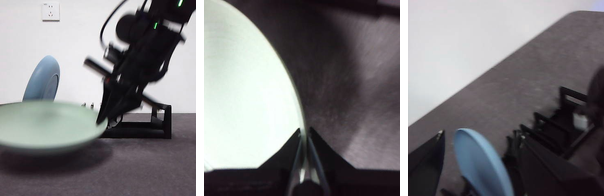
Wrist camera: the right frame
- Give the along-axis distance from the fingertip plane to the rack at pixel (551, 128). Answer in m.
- 0.344 m
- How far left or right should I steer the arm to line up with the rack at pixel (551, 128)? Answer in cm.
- Right: 17.6 cm
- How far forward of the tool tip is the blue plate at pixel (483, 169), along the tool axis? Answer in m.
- 0.266 m
